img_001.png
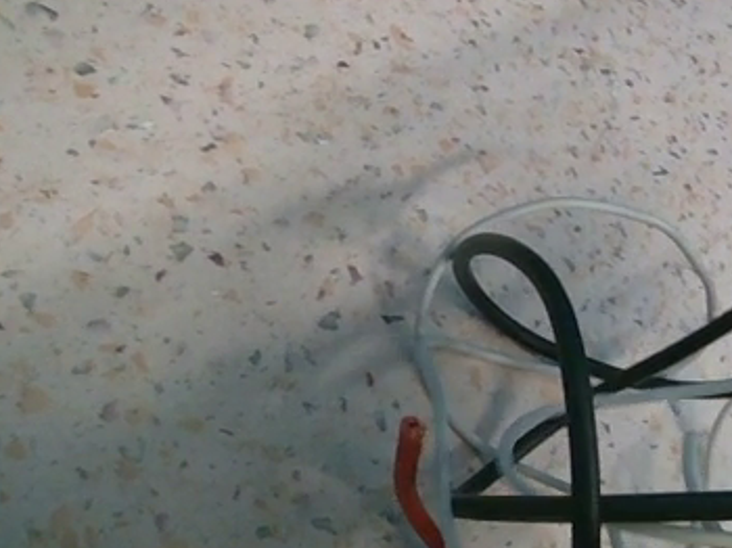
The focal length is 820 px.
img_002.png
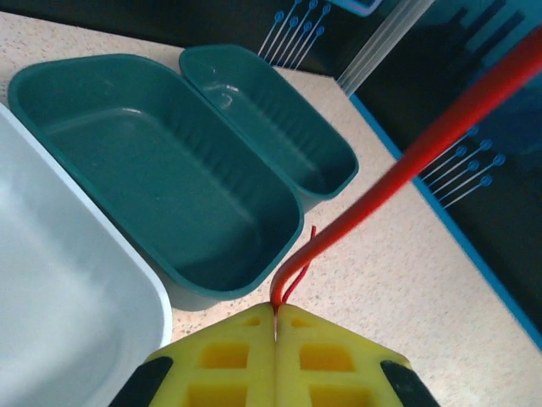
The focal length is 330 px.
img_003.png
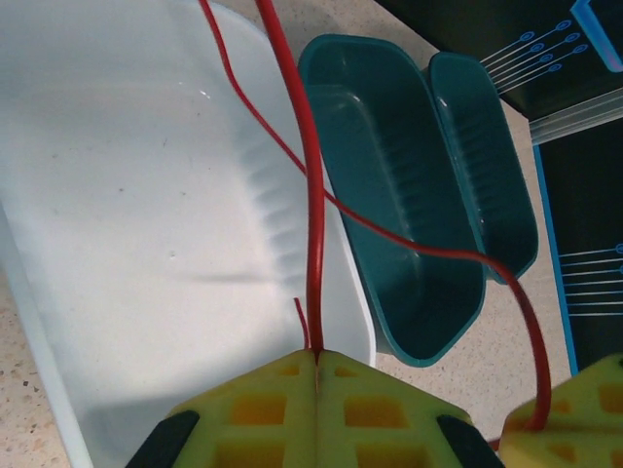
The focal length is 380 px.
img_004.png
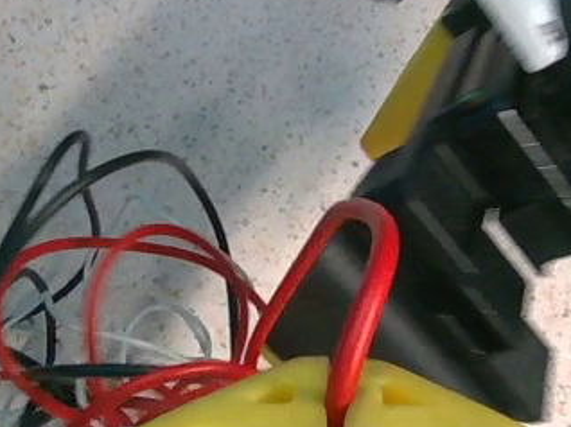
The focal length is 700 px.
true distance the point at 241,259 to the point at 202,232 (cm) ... 2
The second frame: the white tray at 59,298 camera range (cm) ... 23
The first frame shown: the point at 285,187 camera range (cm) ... 14
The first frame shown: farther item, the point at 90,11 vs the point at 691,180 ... point at 691,180
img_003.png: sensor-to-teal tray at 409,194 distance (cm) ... 38
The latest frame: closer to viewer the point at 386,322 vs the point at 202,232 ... point at 386,322
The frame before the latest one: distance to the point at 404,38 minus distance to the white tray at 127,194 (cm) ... 25
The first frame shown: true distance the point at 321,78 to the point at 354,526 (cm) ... 8
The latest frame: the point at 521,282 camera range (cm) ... 15
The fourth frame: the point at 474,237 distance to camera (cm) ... 14
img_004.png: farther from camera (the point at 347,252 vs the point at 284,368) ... point at 347,252
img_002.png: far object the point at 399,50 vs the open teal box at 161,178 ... point at 399,50
